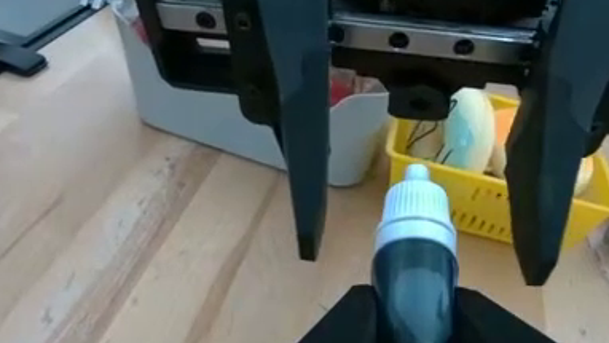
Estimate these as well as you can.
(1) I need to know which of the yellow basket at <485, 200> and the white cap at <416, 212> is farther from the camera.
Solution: The yellow basket is the more distant one.
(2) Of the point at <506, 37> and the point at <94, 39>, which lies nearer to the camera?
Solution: The point at <506, 37> sits closer.
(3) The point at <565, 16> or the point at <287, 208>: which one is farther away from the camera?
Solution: I think the point at <287, 208>.
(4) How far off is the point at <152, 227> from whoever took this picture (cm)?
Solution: The point at <152, 227> sits about 31.9 cm away.
